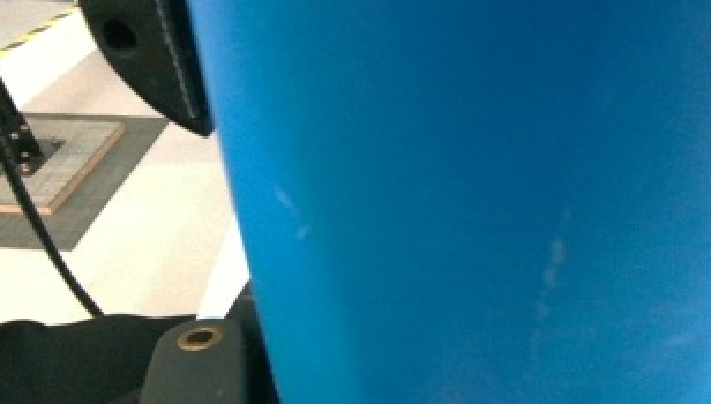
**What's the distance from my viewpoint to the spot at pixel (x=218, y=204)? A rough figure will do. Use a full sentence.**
The spot at pixel (x=218, y=204) sits 1416 millimeters from the camera.

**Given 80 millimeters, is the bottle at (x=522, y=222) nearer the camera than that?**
Yes.

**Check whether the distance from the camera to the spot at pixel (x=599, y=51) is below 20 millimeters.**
No.

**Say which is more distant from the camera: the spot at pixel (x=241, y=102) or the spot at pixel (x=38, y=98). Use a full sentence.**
Seen from the camera, of the spot at pixel (x=241, y=102) and the spot at pixel (x=38, y=98) the further one is the spot at pixel (x=38, y=98).

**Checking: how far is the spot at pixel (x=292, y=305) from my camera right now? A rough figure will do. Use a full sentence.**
The spot at pixel (x=292, y=305) has a depth from the camera of 53 millimeters.

